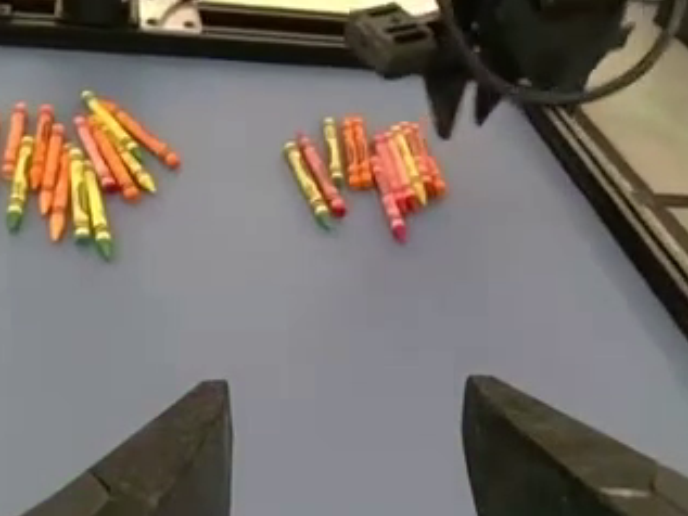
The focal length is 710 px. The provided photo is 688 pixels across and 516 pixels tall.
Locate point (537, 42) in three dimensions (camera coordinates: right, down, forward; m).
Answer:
(0.106, -0.119, 0.411)

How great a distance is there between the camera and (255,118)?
1.781 feet

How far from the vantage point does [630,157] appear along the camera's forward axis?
2483mm

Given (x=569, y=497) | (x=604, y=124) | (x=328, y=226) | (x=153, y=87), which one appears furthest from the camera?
(x=604, y=124)

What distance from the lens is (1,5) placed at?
1.823ft

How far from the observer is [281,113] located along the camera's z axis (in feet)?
1.823

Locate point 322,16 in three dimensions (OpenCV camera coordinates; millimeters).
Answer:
(-22, -220, 658)

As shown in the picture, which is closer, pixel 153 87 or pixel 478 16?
pixel 478 16

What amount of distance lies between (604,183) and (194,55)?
1.120ft

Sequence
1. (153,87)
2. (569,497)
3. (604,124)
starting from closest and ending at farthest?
(569,497) < (153,87) < (604,124)

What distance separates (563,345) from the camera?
16.81 inches

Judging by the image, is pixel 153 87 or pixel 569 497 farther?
pixel 153 87

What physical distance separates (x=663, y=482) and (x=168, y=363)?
306mm

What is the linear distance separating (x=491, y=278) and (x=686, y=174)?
2.281 m

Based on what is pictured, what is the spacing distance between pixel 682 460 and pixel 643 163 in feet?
7.494

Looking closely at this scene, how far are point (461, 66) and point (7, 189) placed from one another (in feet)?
0.943

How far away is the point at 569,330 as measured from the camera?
0.438 meters

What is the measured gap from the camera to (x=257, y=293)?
0.404 meters

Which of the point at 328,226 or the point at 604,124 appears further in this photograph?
the point at 604,124

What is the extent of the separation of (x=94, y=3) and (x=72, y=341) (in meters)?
0.322

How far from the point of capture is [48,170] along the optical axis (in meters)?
0.435

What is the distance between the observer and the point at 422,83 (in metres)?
0.641

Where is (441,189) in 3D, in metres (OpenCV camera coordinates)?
(0.067, -0.048, 0.513)
